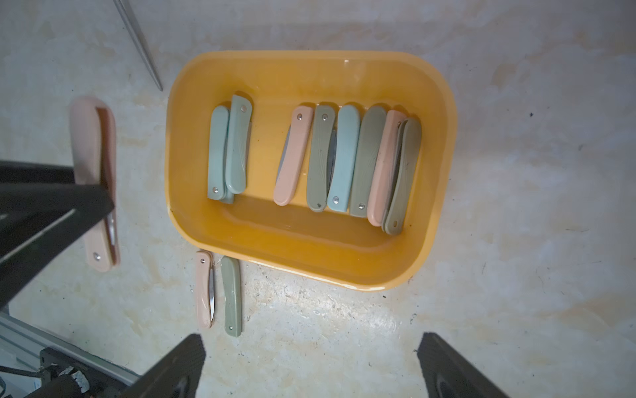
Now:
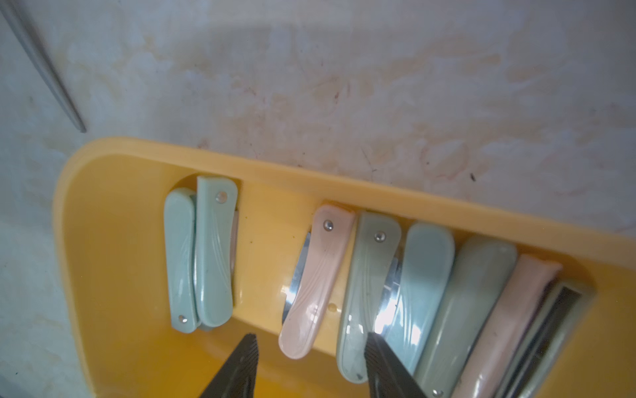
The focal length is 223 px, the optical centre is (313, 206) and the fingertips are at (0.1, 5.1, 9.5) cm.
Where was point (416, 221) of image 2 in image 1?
[341, 107]
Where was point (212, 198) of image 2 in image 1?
[239, 108]
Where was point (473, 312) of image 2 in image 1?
[370, 156]
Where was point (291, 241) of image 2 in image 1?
[280, 136]
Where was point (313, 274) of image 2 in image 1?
[292, 147]
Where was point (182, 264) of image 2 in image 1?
[219, 150]
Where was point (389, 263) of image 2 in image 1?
[330, 133]
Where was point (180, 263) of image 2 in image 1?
[217, 149]
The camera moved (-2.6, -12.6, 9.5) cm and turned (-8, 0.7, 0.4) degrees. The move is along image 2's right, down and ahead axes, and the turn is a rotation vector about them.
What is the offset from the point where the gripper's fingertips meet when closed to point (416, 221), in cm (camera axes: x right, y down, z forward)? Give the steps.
Match in image 1: (341, 107)
Lens distortion: small, but non-square pixels can throw off triangulation
Estimated depth ~ 11.0 cm
Right of the camera = (x - centre x) * depth / focal length = (416 - 313) * 11.0 / 223 = 5.1 cm
Down from the camera = (y - centre y) * depth / focal length = (221 - 206) * 11.0 / 223 = 0.7 cm
Offset = (right, down, depth) - fingertips = (5.1, 0.7, 11.0) - (0.1, 5.1, 9.5) = (5.0, -4.4, 1.5) cm
If I closed now, would that point be between the fingertips? no
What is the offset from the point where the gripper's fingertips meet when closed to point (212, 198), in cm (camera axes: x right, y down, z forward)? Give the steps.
Match in image 1: (239, 108)
Lens distortion: small, but non-square pixels can throw off triangulation
Estimated depth ~ 12.9 cm
Right of the camera = (x - centre x) * depth / focal length = (212 - 313) * 12.9 / 223 = -5.8 cm
Down from the camera = (y - centre y) * depth / focal length = (198 - 206) * 12.9 / 223 = -0.5 cm
Offset = (right, down, depth) - fingertips = (-5.8, -0.5, 12.9) - (0.1, 5.1, 9.5) = (-5.9, -5.6, 3.4) cm
If I closed now, would that point be between the fingertips? no
